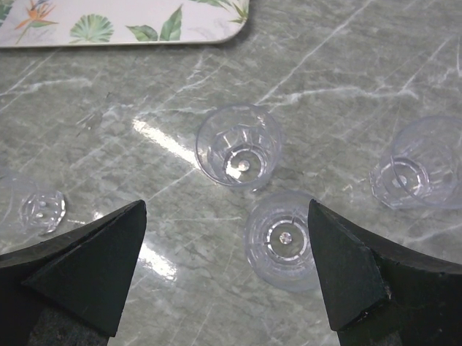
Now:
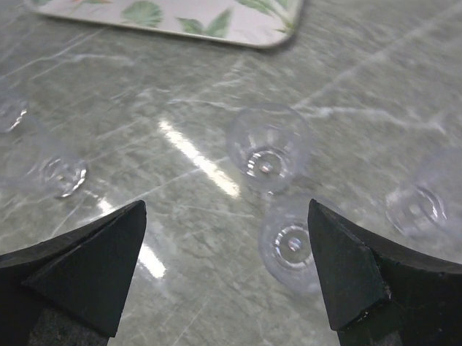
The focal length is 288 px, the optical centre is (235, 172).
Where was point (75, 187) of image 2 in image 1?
[58, 220]
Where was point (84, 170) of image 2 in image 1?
[63, 202]
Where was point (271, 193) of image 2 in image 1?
[254, 191]
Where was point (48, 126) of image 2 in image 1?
[18, 164]
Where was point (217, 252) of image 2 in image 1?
[210, 260]
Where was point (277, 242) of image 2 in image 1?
[269, 239]
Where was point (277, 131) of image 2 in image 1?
[248, 128]
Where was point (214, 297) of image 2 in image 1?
[216, 305]
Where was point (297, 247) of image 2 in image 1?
[289, 240]
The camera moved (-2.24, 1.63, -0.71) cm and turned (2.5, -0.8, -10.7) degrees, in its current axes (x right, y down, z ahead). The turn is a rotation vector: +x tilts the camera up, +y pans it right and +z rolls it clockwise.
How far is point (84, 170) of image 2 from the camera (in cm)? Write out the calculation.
Match in image 1: (63, 202)
Lens distortion: small
With the camera's turn undone = (63, 202) rotated by (-2.5, 0.8, 10.7) degrees = (64, 182)
Shift in x = 64 - 84 = -20 px
Pixels from centre = 64 - 235 = -171 px
Depth = (focal length * move right - pixels from centre * move ahead) / shift = (288 * (-2.24) - (-171) * (-0.71)) / (-20) = (-645.12 - 121.41) / (-20) = -766.53 / (-20) = 38.3 cm
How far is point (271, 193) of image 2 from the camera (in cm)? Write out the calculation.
Match in image 1: (254, 191)
Lens distortion: small
With the camera's turn undone = (254, 191) rotated by (-2.5, 0.8, 10.7) degrees = (253, 207)
Shift in x = 253 - 271 = -18 px
Pixels from centre = 253 - 235 = 18 px
Depth = (focal length * move right - pixels from centre * move ahead) / shift = (288 * (-2.24) - 18 * (-0.71)) / (-18) = (-645.12 - (-12.78)) / (-18) = -632.34 / (-18) = 35.1 cm
